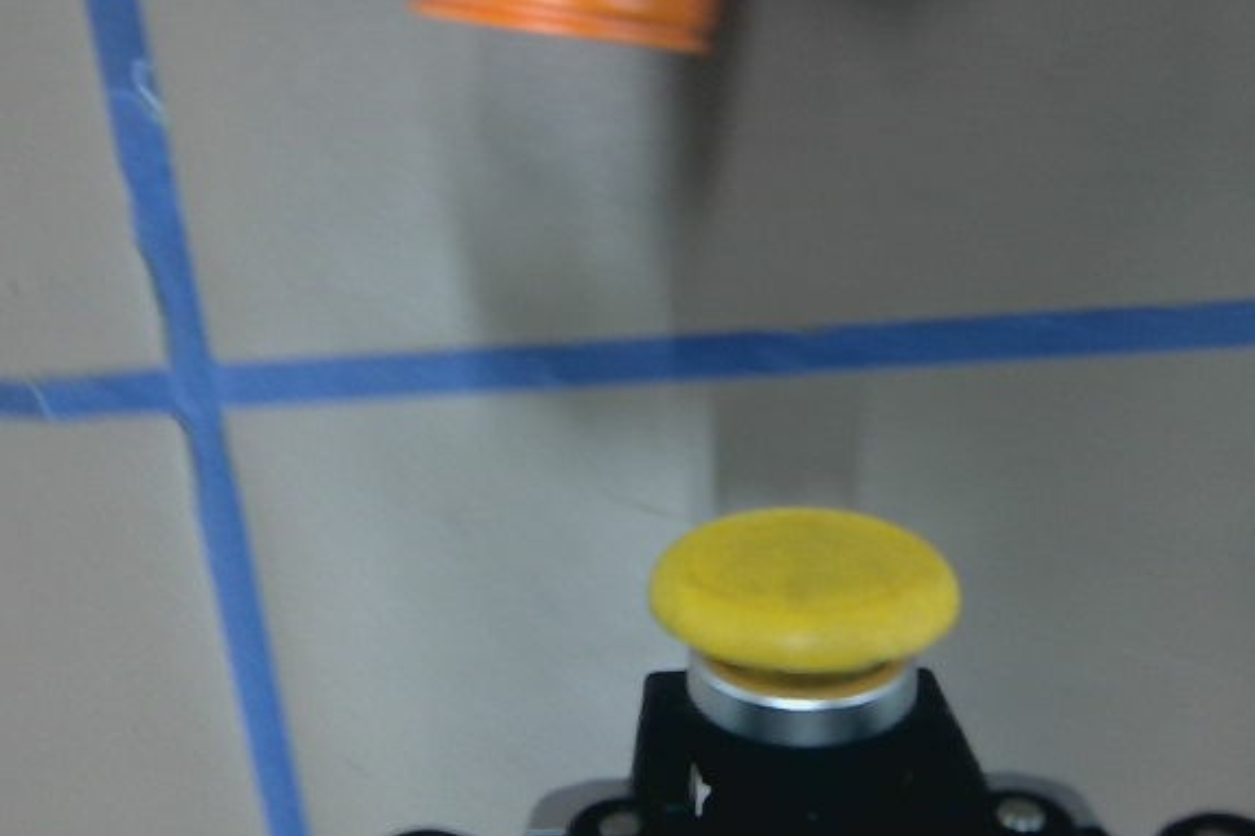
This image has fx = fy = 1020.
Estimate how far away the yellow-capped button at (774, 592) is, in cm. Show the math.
Actual span ≈ 4.3 cm
Edges: (652, 592), (957, 592)
Span in the image = 957 - 652 = 305 px
Depth = focal length * actual span / span in the image = 1020 * 4.3 / 305 = 14.4 cm
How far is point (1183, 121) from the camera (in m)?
0.192
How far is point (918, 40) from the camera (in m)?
0.187
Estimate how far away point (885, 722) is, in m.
0.131
